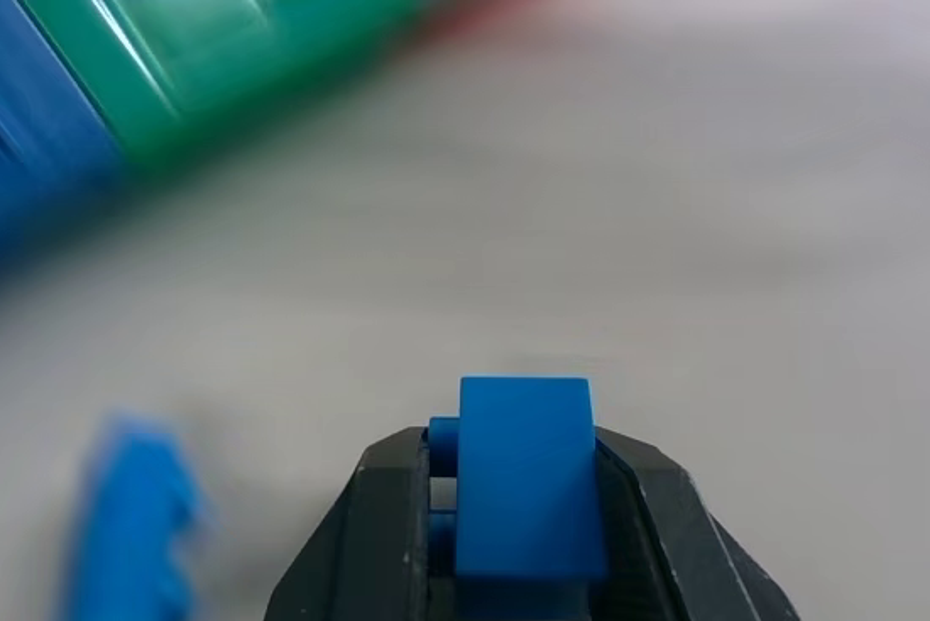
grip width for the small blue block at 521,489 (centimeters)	1.7
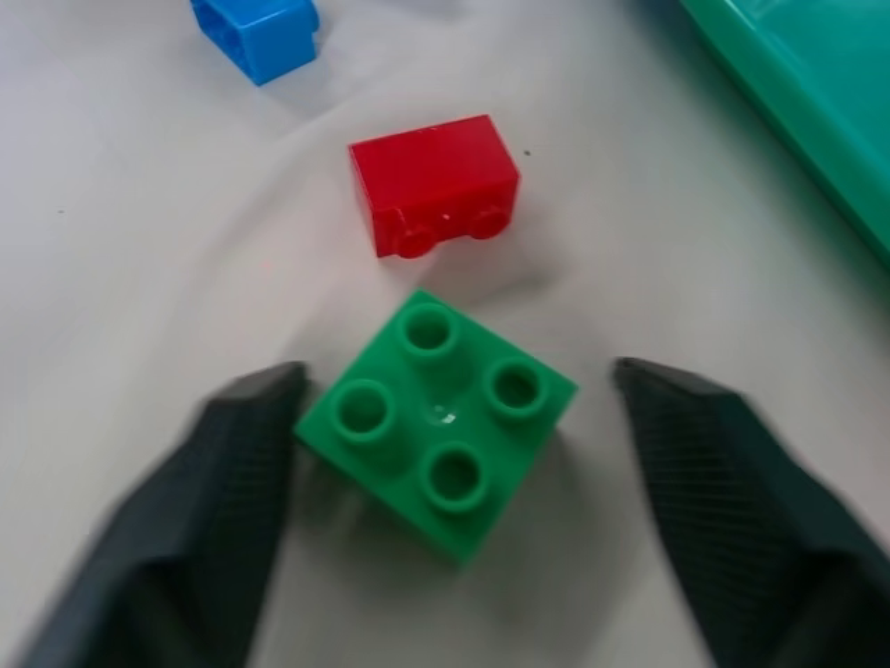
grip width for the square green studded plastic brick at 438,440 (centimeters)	3.2
